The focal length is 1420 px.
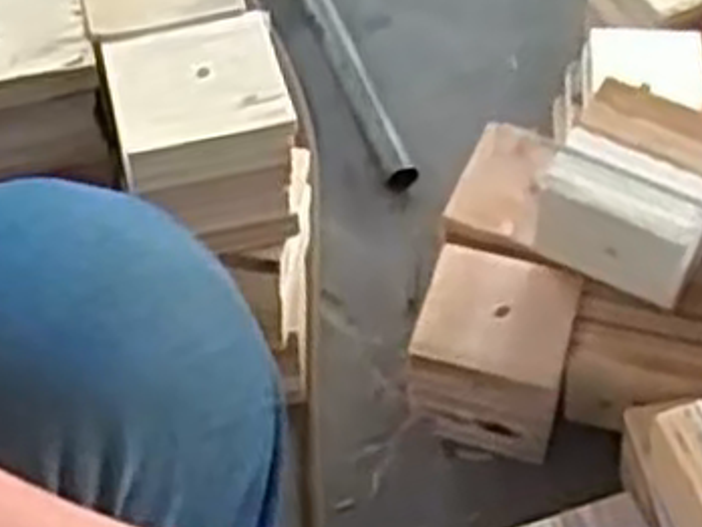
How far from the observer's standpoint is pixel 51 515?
35.4 cm

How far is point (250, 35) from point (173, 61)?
0.146ft

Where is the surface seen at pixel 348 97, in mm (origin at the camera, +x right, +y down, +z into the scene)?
(-3, -129, 1109)

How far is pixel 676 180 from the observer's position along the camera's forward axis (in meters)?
0.831

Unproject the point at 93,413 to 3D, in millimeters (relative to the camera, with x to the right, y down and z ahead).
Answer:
(-72, 42, 391)

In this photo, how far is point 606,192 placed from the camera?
0.835 meters

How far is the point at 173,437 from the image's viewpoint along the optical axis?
1.319 feet

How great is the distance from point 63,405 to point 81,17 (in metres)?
0.437

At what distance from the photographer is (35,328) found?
15.86 inches

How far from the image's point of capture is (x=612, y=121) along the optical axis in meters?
0.861

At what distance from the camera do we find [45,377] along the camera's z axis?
1.300 feet

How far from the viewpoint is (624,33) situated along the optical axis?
104.1cm

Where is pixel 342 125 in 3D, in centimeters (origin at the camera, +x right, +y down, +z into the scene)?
(-0.8, -10.5, 108.7)

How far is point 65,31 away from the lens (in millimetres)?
776
